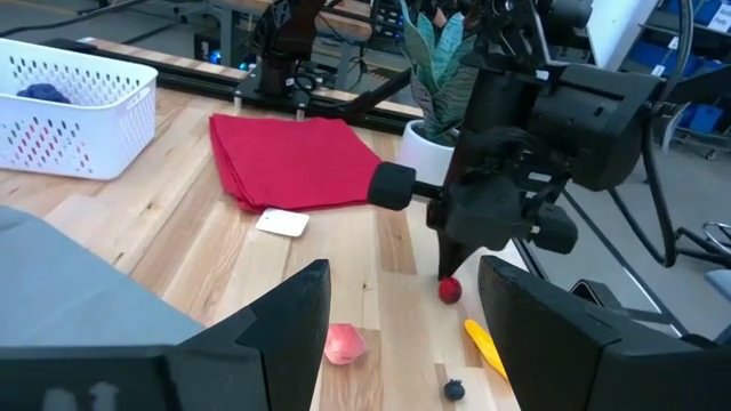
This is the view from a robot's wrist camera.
**Can you tell me whether moving the gripper 20 cm forward would bring its fingertips beyond the pink berry near (344, 344)?
A) No B) Yes**
B

**Where the pink berry near (344, 344) currently is, that's where the dark berry near (456, 392) should go; what's the move in the camera's left/right, up/down and forward/back directions?
A) 8.3 cm right; 3.7 cm down; 0.3 cm back B) 8.3 cm left; 3.7 cm up; 0.3 cm back C) 8.3 cm left; 3.7 cm down; 0.3 cm back D) 8.3 cm right; 3.7 cm up; 0.3 cm back**
B

